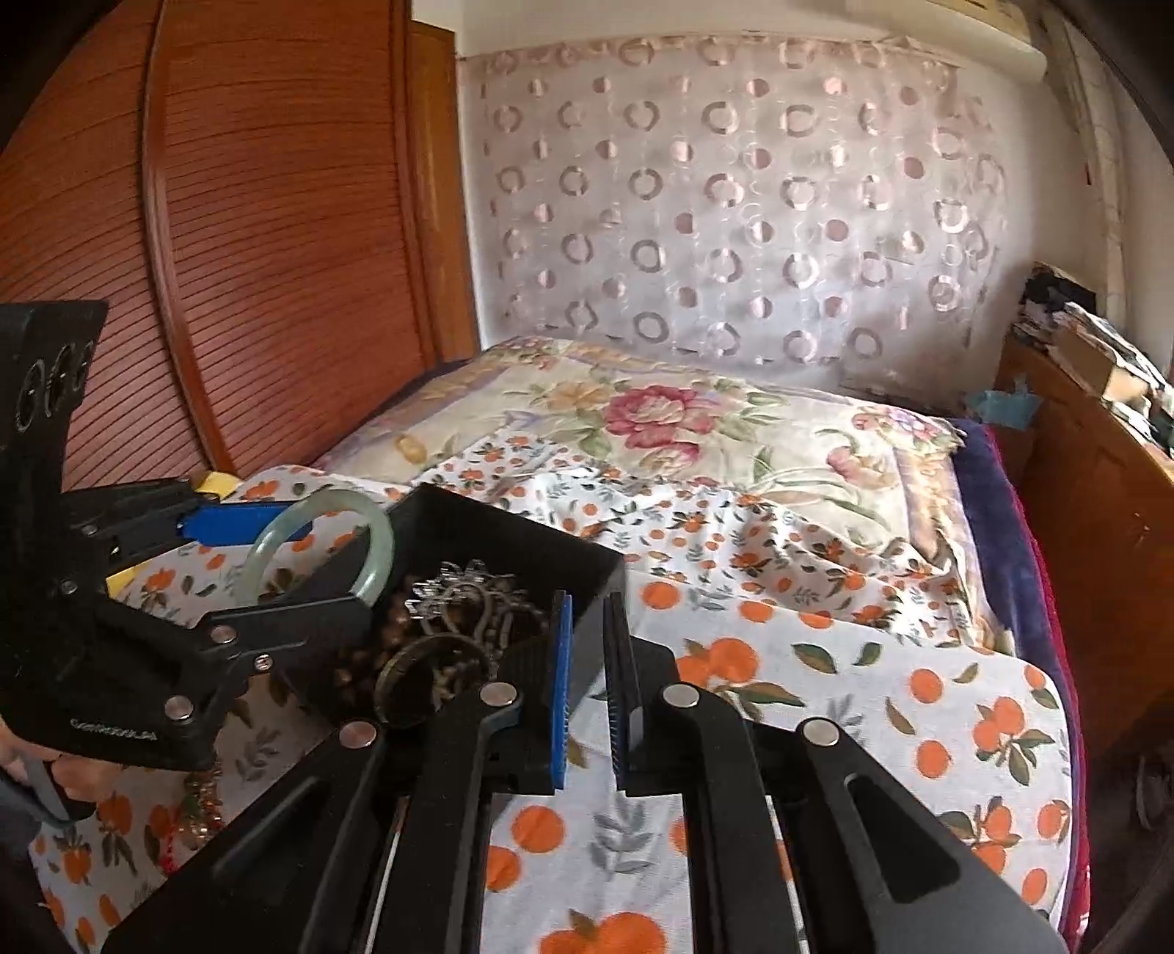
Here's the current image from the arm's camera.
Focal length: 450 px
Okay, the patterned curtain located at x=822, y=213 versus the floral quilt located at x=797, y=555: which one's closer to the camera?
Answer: The floral quilt
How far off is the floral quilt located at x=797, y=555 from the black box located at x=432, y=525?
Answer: 50.0 centimeters
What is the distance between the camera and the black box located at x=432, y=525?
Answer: 24.2 centimeters
